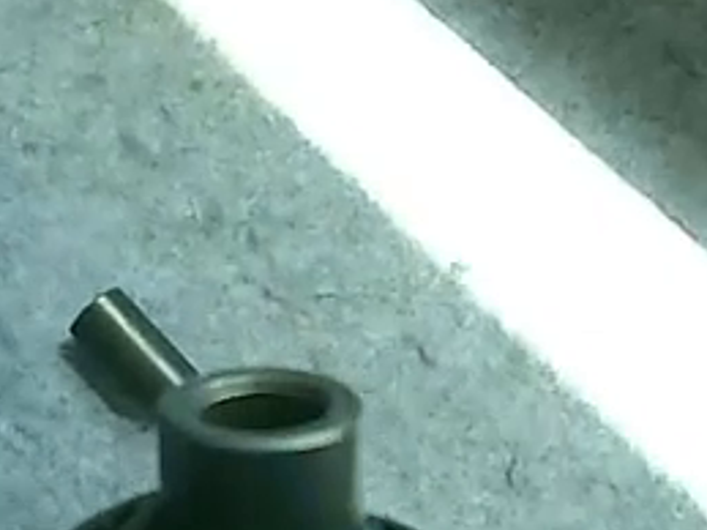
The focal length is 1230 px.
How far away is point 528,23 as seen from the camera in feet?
1.32

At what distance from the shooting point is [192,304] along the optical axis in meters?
0.35

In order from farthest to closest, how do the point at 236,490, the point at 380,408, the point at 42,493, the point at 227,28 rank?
the point at 227,28, the point at 380,408, the point at 42,493, the point at 236,490

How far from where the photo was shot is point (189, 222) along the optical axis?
356 mm

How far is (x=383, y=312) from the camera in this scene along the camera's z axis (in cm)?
36.0

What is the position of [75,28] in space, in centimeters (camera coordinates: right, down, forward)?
(-8.3, -7.0, 36.8)

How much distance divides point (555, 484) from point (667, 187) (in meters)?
0.10

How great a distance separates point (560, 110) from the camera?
1.291 ft

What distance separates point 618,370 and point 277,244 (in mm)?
109

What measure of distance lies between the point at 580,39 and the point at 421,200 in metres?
0.08

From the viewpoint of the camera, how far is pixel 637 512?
0.36m

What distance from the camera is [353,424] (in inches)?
4.21

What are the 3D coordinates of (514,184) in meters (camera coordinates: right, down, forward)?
(0.050, -0.025, 0.382)

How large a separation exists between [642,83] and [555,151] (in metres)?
0.04

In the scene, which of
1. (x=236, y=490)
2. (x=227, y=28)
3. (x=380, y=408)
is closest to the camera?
(x=236, y=490)

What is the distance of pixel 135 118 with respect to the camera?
363 mm

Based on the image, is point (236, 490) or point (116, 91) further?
point (116, 91)

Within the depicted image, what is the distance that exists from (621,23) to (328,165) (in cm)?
11.3

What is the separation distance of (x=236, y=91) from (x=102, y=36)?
0.04 metres

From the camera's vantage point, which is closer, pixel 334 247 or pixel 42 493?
pixel 42 493

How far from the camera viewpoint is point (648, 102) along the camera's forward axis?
401mm

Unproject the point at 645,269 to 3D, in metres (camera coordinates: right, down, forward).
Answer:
(0.090, 0.001, 0.382)

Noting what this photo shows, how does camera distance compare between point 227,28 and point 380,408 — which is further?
point 227,28
